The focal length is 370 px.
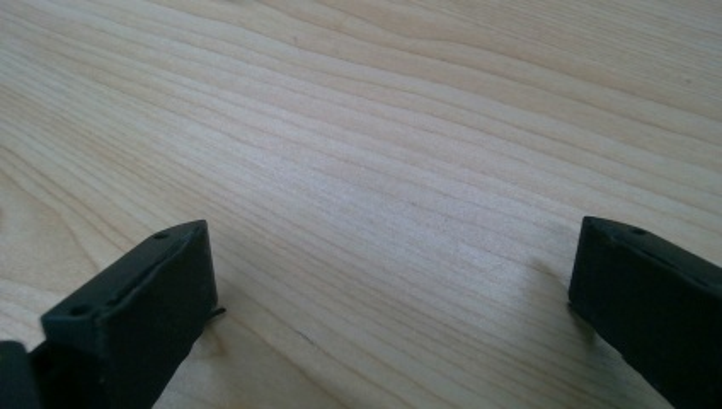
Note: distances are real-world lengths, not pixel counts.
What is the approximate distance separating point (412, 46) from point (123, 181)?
0.109 metres

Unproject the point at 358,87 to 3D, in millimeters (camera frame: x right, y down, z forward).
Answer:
(0, -41, 129)

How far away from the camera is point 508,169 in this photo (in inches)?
4.54

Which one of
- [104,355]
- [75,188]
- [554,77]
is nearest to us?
[104,355]

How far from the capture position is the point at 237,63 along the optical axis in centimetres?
13.4

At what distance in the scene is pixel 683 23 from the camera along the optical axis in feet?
0.478

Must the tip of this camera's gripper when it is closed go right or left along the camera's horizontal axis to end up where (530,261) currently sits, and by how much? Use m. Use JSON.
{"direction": "right", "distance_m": 0.038}

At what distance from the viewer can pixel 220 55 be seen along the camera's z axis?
135 mm

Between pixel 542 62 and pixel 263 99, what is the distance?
10.2 centimetres

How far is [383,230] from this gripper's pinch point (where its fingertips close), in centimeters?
0.7

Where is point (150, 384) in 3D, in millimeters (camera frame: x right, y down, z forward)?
(-35, 30, 62)

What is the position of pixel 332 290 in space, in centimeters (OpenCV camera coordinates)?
(-0.7, 2.3, 9.8)

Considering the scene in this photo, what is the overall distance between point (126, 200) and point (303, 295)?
0.061 metres

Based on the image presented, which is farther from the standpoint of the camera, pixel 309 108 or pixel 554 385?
pixel 309 108

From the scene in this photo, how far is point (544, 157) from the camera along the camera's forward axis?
0.118 m

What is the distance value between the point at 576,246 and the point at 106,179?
0.461 feet

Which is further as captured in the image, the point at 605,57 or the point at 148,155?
the point at 605,57

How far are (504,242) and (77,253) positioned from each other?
120 millimetres

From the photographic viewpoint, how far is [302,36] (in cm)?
14.0

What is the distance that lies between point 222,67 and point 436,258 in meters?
0.100

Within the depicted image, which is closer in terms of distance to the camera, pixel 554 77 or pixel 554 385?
pixel 554 385

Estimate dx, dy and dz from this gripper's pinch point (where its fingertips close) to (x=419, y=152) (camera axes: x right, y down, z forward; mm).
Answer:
(10, -25, 5)

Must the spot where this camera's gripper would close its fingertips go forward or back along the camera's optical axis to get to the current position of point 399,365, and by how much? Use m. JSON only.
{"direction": "back", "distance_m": 0.022}

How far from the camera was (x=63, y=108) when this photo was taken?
4.88 inches

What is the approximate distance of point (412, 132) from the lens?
0.121m

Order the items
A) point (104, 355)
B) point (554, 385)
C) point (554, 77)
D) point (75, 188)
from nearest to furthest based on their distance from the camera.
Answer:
1. point (104, 355)
2. point (554, 385)
3. point (75, 188)
4. point (554, 77)

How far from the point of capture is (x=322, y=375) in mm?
89
